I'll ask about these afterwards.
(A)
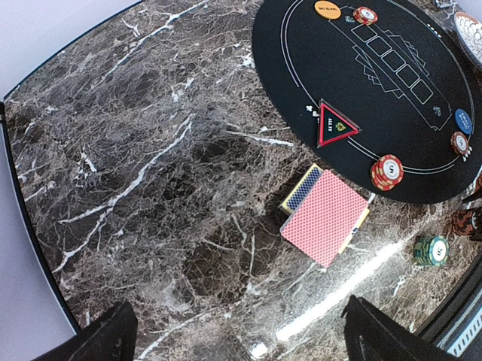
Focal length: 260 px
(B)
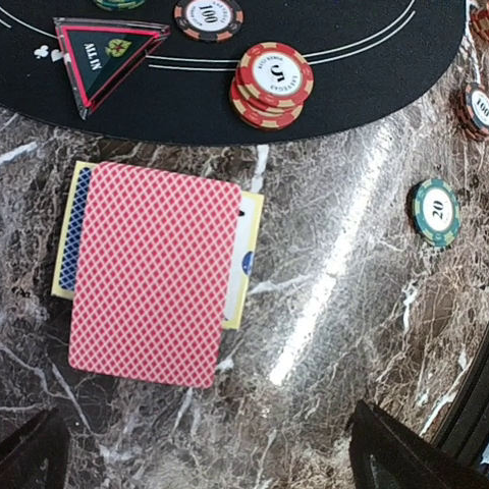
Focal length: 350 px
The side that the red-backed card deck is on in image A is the right.
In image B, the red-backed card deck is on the left.
